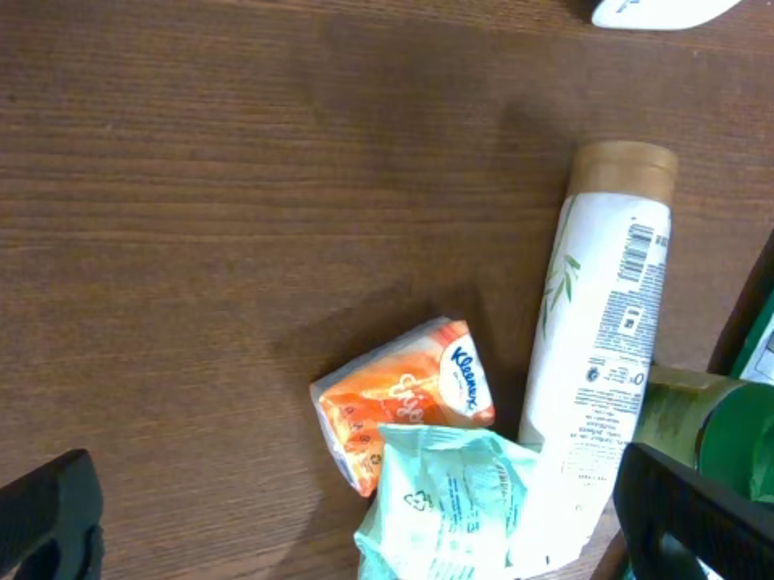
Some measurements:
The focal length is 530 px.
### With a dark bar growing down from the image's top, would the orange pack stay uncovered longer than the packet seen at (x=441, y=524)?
No.

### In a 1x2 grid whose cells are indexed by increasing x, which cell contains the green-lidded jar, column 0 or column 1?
Column 1.

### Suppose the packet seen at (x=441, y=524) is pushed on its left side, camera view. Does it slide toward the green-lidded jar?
Yes.

